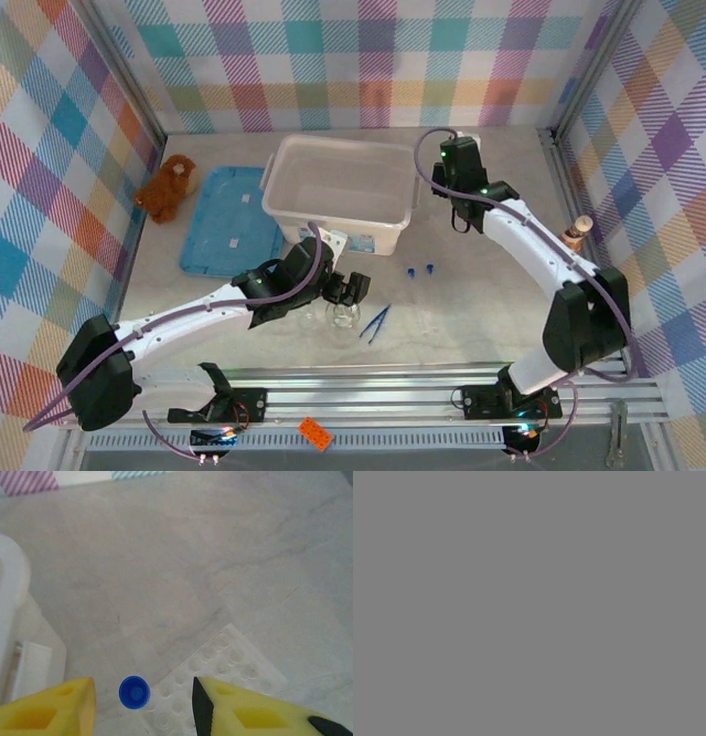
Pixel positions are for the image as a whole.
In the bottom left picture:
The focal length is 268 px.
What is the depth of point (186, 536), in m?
0.371
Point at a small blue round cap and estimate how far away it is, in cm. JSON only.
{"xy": [134, 692], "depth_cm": 13.2}
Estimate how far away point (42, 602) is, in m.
0.338
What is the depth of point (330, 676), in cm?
27.9
